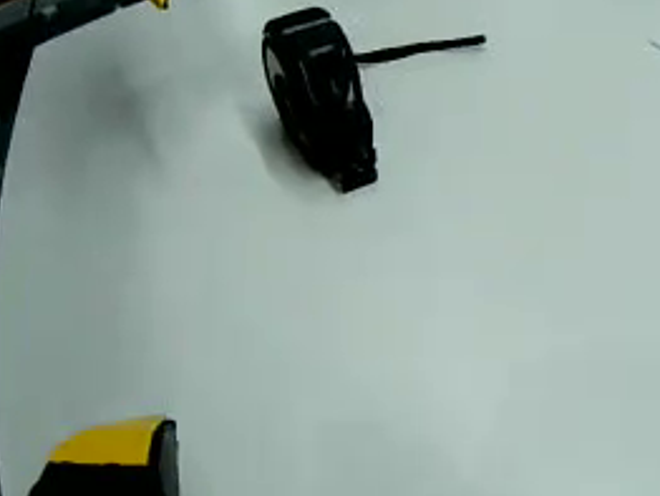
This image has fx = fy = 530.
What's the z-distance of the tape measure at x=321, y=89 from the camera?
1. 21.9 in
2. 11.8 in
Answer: 2
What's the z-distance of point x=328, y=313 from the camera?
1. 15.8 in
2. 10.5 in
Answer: 2
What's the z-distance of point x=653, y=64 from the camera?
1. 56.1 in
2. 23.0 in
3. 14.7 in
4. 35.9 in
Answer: 3
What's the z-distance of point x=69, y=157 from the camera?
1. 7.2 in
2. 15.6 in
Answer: 2
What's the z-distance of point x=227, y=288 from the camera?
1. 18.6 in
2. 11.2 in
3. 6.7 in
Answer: 2
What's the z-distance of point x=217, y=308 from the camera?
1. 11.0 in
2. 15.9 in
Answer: 1
